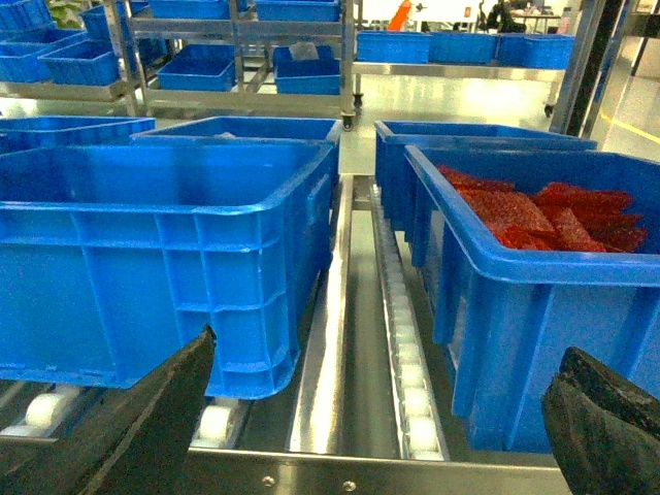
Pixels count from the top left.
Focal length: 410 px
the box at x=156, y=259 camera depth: 29.7 cm
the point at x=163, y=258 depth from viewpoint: 29.6 cm
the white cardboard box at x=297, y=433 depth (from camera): white cardboard box not visible
